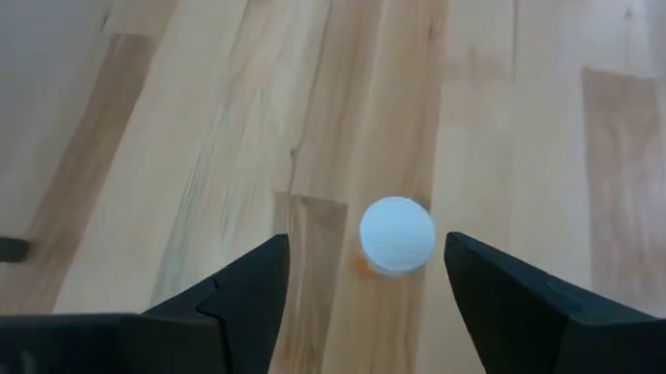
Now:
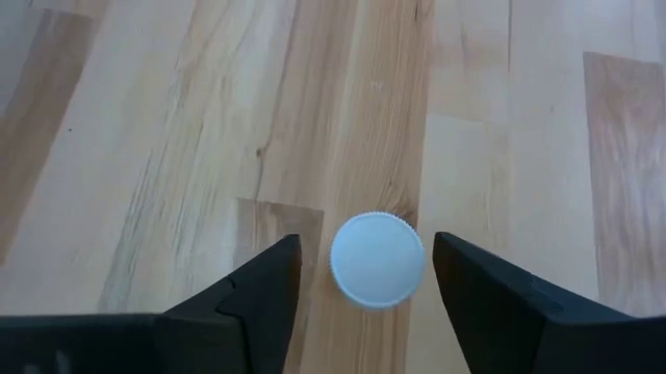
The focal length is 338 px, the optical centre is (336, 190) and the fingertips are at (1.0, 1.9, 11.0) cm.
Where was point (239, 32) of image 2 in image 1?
[276, 49]
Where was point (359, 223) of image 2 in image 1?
[383, 205]
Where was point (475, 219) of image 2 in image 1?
[482, 218]
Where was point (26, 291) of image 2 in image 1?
[98, 270]
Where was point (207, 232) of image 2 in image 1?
[248, 220]
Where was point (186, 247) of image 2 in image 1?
[230, 233]
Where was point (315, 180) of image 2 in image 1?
[340, 176]
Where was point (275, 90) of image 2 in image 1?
[306, 99]
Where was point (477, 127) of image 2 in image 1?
[483, 133]
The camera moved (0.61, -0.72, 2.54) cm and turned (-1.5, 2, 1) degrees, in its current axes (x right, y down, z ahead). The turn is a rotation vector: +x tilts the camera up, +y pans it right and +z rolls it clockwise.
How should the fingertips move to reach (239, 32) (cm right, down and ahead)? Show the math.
Match in image 1: (276, 49)
Lens distortion: small
With the camera's turn undone = (276, 49) rotated by (1.5, -2, -1) degrees = (260, 39)
Shift in x = 260 - 239 = 21 px
Pixels from centre = 260 - 336 = -76 px
Depth = (focal length · move right - pixels from centre · move ahead) / shift = (338 · 0.61 - (-76) · 2.54) / 21 = (206.18 - (-193.04)) / 21 = 399.22 / 21 = 19.0 cm
Right of the camera = (x - centre x) · depth / focal length = (239 - 336) · 19.0 / 338 = -5.5 cm
Down from the camera = (y - centre y) · depth / focal length = (32 - 190) · 19.0 / 338 = -8.9 cm
From the fingertips = (right, down, depth) - fingertips = (-5.5, -8.9, 19.0) - (1.0, 1.9, 11.0) = (-6.5, -10.8, 8.0) cm
Between the fingers? no
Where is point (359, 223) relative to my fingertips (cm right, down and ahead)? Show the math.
Match in image 1: (383, 205)
Lens distortion: small
With the camera's turn undone = (383, 205) rotated by (1.5, -2, -1) degrees = (371, 195)
Shift in y = 195 - 223 = -28 px
Pixels from centre = 195 - 190 = 5 px
Depth = (focal length · move down - pixels from centre · move ahead) / shift = (338 · (-0.72) - 5 · 2.54) / (-28) = (-243.36 - 12.7) / (-28) = -256.06 / (-28) = 9.1 cm
Right of the camera = (x - centre x) · depth / focal length = (359 - 336) · 9.1 / 338 = 0.6 cm
Down from the camera = (y - centre y) · depth / focal length = (223 - 190) · 9.1 / 338 = 0.9 cm
From the fingertips = (right, down, depth) - fingertips = (0.6, 0.9, 9.1) - (1.0, 1.9, 11.0) = (-0.4, -1.0, -1.9) cm
Between the fingers? maybe
